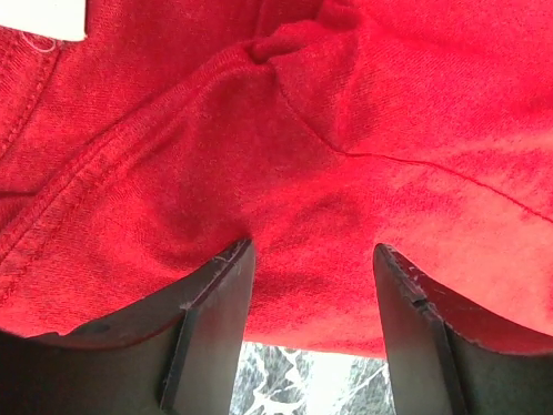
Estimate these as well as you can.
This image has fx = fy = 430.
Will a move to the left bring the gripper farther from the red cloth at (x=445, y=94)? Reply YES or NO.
YES
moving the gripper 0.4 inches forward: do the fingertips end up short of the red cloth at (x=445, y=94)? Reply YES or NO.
YES
